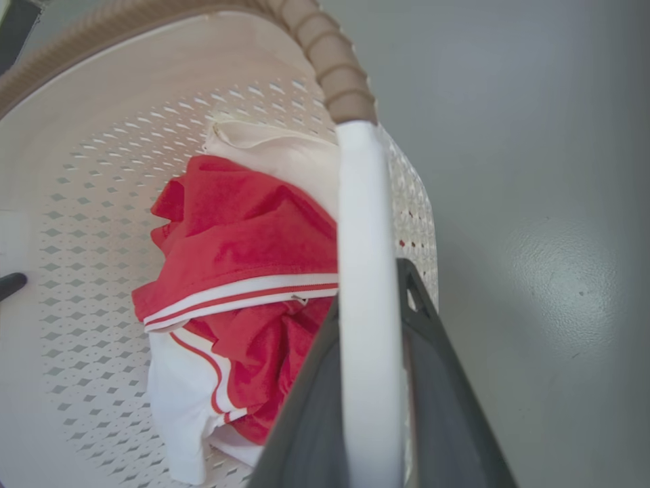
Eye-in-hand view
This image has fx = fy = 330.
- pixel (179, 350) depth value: 191 millimeters
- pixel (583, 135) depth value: 234 millimeters
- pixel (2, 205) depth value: 211 millimeters
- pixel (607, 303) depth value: 220 millimeters
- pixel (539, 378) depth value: 241 millimeters
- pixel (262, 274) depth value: 162 millimeters
